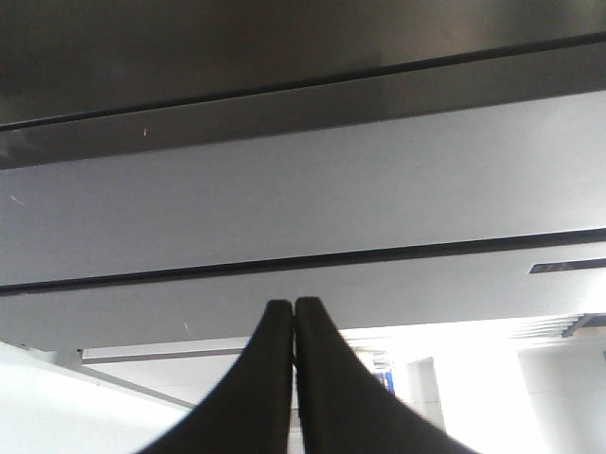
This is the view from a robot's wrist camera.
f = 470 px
**For this image, determine the depth of the spot at pixel x=315, y=392. Reply in plain English.**
76 millimeters.

**Which one is farther, camera-wise: the spot at pixel x=267, y=416 or the spot at pixel x=54, y=355? Reply in plain English.**
That would be the spot at pixel x=54, y=355.

**From this vantage point, how far off is the spot at pixel x=338, y=335? Reply in plain English.**
I'd say 91 millimeters.

**Quick one: depth of the spot at pixel x=285, y=438? Reply in plain English.**
Looks like 66 millimeters.

**How far away from the viewer does the spot at pixel x=292, y=356 sit? Reply in plain English.**
About 89 millimeters.

**the camera and the spot at pixel x=492, y=119 less than 500 millimeters apart? Answer yes or no.**
yes

**The spot at pixel x=54, y=355 from the spot at pixel x=267, y=416, distance? Reply in plain English.**
My estimate is 1578 millimeters.

